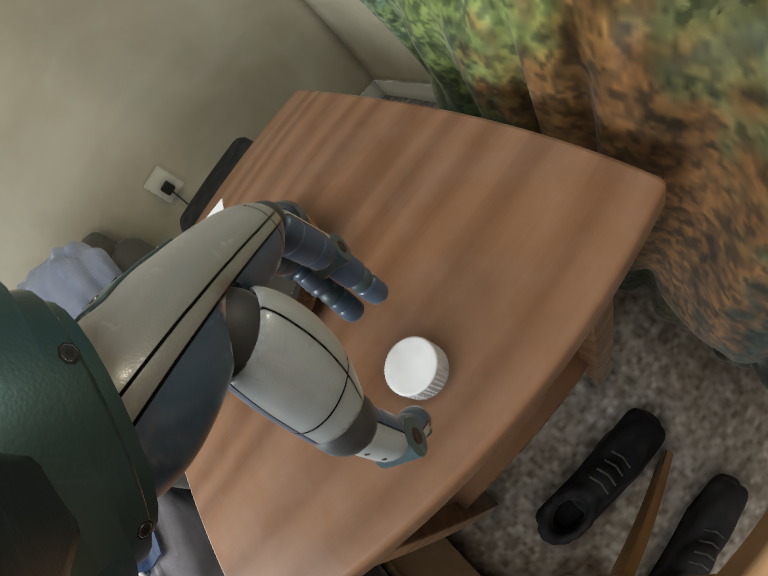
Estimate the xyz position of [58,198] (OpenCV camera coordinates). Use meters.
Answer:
(-1.088, -0.299, 0.856)

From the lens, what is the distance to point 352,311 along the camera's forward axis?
0.19 m

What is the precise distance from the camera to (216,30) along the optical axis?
0.91m

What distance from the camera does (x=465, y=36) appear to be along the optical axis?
10.33 inches

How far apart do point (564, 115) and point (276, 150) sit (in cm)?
35.7

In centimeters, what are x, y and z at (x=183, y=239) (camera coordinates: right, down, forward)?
(-5.1, -1.2, 8.3)

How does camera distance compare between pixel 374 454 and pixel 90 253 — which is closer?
pixel 374 454

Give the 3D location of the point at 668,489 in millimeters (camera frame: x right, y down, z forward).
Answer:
(501, 355, 437)

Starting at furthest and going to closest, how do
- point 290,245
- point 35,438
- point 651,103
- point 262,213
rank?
point 651,103 > point 290,245 > point 262,213 > point 35,438

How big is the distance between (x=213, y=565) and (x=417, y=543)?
433 mm

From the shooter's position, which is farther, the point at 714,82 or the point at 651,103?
the point at 651,103

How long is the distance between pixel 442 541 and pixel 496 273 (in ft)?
2.01

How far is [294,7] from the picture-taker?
3.308 feet

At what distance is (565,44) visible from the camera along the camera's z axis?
7.49 inches

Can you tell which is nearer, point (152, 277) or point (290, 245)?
point (152, 277)

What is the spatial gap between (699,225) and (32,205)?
1.56m

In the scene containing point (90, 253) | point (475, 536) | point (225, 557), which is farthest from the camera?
point (90, 253)

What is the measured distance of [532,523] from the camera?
21.83 inches

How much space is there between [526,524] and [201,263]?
28.92 inches

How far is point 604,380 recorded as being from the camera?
0.59m

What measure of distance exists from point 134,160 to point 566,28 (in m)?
1.27

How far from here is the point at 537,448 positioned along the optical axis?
61.5 cm

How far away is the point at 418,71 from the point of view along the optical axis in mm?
1082
